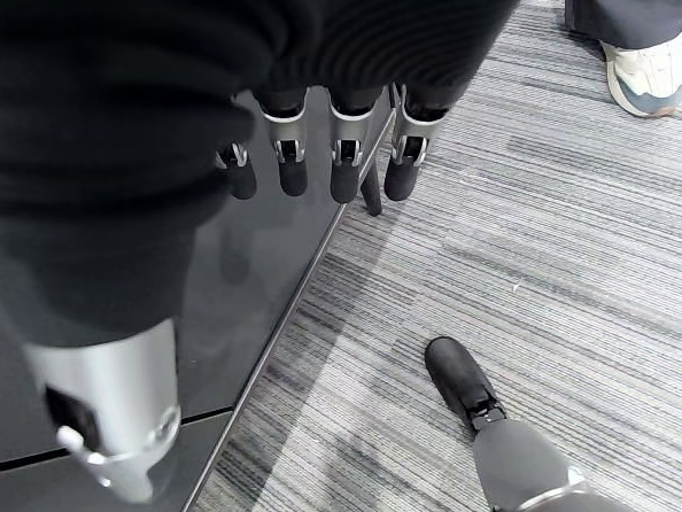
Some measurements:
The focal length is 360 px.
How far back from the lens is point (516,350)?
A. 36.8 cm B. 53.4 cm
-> B
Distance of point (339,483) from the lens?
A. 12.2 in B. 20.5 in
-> B
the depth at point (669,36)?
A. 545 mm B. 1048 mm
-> A
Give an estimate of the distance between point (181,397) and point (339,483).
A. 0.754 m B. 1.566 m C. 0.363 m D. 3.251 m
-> C
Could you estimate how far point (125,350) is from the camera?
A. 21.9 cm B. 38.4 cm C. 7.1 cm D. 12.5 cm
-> C
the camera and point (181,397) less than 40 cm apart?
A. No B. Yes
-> B
